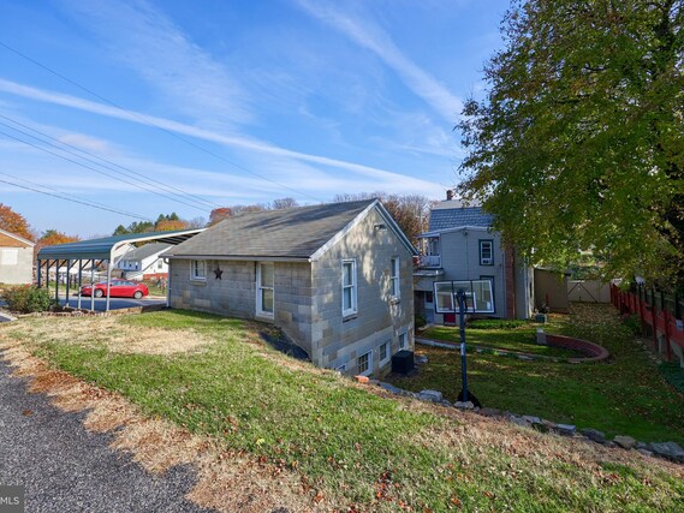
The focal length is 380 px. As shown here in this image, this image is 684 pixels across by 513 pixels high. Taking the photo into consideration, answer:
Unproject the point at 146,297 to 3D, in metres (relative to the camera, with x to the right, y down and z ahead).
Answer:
(-16.93, 3.53, 32.33)

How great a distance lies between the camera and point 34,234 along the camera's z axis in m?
67.0

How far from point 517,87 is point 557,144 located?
8.11 ft

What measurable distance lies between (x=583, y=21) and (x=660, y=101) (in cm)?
368

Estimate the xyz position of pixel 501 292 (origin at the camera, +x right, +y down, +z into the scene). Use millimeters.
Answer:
(10486, 2378, 25667)

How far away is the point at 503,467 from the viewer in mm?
4662

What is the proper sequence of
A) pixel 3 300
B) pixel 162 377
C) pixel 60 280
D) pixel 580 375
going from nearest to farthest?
pixel 162 377 < pixel 580 375 < pixel 3 300 < pixel 60 280

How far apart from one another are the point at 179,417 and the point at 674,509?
6010mm

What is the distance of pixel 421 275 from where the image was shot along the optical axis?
26005 millimetres

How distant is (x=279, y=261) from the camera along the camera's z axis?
37.6ft

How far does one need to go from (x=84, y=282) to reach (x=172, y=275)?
22.0 meters

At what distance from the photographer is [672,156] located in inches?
362

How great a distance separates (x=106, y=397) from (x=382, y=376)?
33.7 feet

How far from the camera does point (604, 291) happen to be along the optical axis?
109 ft

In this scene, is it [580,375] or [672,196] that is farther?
[580,375]

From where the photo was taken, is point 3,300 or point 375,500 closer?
point 375,500

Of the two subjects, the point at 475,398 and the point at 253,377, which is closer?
the point at 253,377

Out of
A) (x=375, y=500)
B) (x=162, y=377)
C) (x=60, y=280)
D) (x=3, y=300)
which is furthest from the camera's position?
(x=60, y=280)

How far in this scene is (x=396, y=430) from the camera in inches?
216

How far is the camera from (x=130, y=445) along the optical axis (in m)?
4.96

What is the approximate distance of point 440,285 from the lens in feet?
38.4

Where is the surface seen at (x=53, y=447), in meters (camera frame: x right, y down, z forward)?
(-3.82, 2.53, 4.90)

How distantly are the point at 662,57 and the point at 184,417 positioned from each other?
42.9ft
